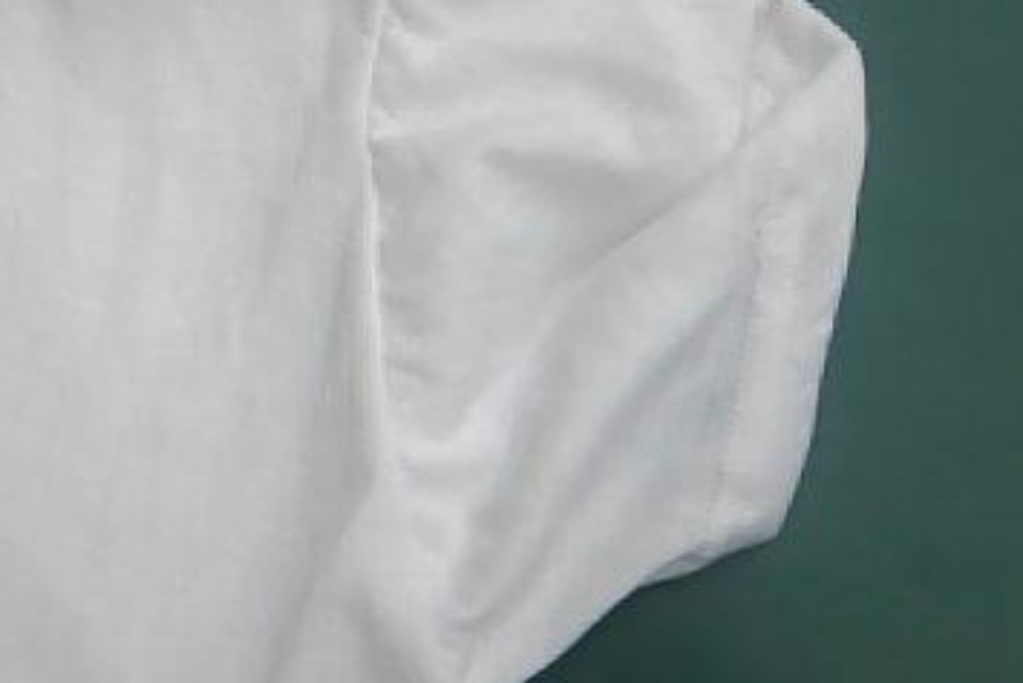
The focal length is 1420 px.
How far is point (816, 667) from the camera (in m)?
0.30
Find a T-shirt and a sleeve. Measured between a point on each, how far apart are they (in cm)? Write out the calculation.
T-shirt: at (229, 255), depth ≈ 30.8 cm
Sleeve: at (618, 131), depth ≈ 29.2 cm
Gap across the image ≈ 8.7 cm
Depth gap = 30.8 - 29.2 = 1.6 cm
Total distance = √(gap across the image² + depth gap²) = √(8.7² + 1.6²) = 8.8 cm
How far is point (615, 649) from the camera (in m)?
0.31
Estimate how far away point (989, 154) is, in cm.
31.6
